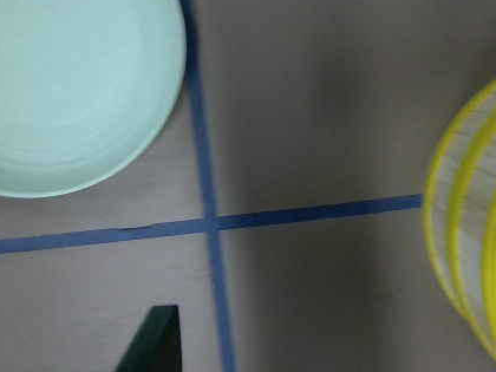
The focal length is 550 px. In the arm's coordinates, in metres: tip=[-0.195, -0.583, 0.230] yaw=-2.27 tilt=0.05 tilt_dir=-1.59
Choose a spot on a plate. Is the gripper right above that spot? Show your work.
Plate: pixel (52, 26)
Where the gripper would land: (306, 176)
Gap right in the picture ≈ -0.169 m
Gap up in the picture ≈ 0.108 m
Picture right, in the arm's axes = (cos(yaw), sin(yaw)) = (cos(-2.27), sin(-2.27)) = (-0.644, -0.765)
Picture up, in the arm's axes = (-sin(yaw), cos(yaw)) = (0.765, -0.644)
Move = gap right * picture right + gap up * picture up = -0.169 * (-0.644, -0.765) + 0.108 * (0.765, -0.644) = (0.191, 0.060) m
Target = tip + move = (-0.195, -0.583) + (0.191, 0.060) = (-0.004, -0.523) m
Length of the move = sqrt(0.191^2 + 0.060^2) = 0.200 m
Lined up (within 0.02 m)? 0.200 >= 0.02, so no
